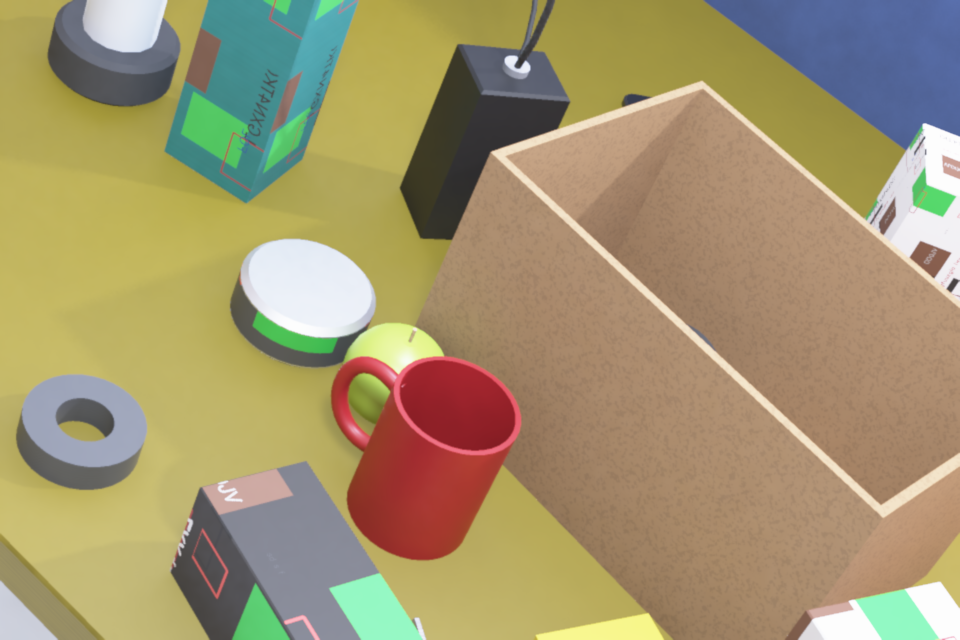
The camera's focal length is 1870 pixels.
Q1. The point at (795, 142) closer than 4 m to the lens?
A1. yes

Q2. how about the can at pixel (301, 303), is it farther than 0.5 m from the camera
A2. yes

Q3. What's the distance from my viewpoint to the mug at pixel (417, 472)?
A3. 1.002 m

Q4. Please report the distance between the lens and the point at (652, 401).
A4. 1.026 m

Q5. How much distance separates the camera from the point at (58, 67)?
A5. 1.240 m

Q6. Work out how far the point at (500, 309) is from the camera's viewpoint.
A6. 1.087 m

